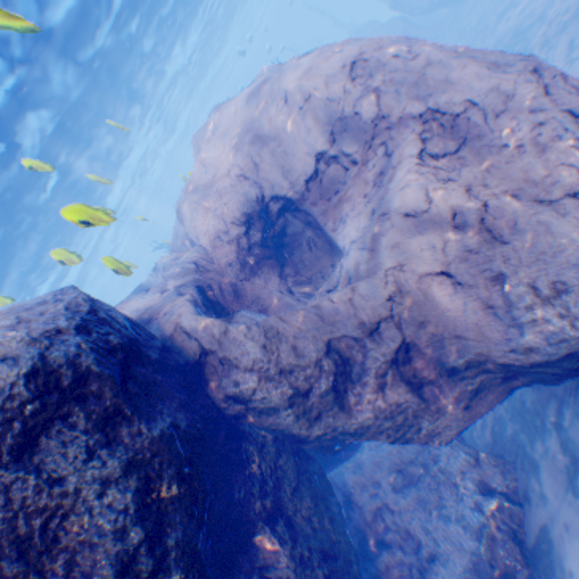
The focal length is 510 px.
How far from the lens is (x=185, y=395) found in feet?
18.2

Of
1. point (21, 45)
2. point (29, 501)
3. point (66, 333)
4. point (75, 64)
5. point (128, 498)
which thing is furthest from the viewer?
point (75, 64)

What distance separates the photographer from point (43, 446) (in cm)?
362

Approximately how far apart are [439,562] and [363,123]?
5992 mm

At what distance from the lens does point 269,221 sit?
8266mm

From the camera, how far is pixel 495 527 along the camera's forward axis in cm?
697

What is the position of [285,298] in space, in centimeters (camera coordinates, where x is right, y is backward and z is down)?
(-10, -784, 12)

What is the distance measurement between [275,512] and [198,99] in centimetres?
4634

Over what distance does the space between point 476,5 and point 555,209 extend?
952 inches

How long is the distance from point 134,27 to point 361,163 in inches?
699

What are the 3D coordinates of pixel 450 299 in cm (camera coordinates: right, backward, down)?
(180, -600, 10)

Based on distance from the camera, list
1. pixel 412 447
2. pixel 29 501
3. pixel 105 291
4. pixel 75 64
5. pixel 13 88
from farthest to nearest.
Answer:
pixel 105 291 > pixel 75 64 > pixel 13 88 > pixel 412 447 > pixel 29 501

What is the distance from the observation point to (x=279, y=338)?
19.9ft

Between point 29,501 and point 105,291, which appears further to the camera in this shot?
point 105,291

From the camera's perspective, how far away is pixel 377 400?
6.27 metres

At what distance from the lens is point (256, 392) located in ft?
19.4

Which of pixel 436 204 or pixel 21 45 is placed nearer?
pixel 436 204

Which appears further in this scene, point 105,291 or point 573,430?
point 105,291

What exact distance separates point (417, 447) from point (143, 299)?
4795 mm

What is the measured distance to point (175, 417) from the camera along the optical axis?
4813 mm

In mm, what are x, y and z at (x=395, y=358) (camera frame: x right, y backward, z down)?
(1245, -6354, 824)

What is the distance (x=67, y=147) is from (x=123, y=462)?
20.1m

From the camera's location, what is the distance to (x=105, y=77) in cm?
2044
